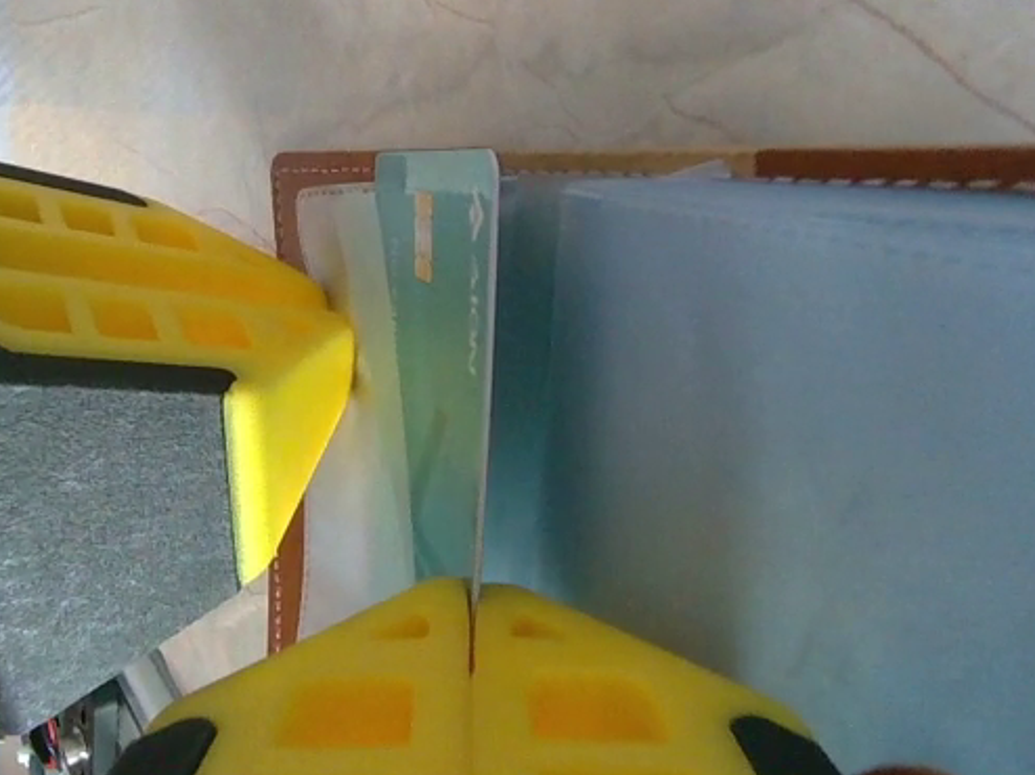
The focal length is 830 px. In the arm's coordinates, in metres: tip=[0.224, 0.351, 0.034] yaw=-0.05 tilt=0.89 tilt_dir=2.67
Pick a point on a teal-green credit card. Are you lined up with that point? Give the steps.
Teal-green credit card: pixel (436, 195)
Where the gripper would land if lowered straight down: (548, 593)
Offset right in the image ≈ -0.014 m
Offset up in the image ≈ 0.048 m
Image right, in the arm's axes = (cos(yaw), sin(yaw)) = (cos(-0.05), sin(-0.05)) = (0.999, -0.050)
Image up, in the arm's axes = (-sin(yaw), cos(yaw)) = (0.050, 0.999)
Move = offset right * image right + offset up * image up = -0.014 * (0.999, -0.050) + 0.048 * (0.050, 0.999) = (-0.012, 0.049) m
New position = tip + move = (0.224, 0.351) + (-0.012, 0.049) = (0.212, 0.400) m
Distance to move = sqrt((-0.012)^2 + 0.049^2) = 0.050 m
Lined up (within 0.02 m)? 0.050 >= 0.02, so no
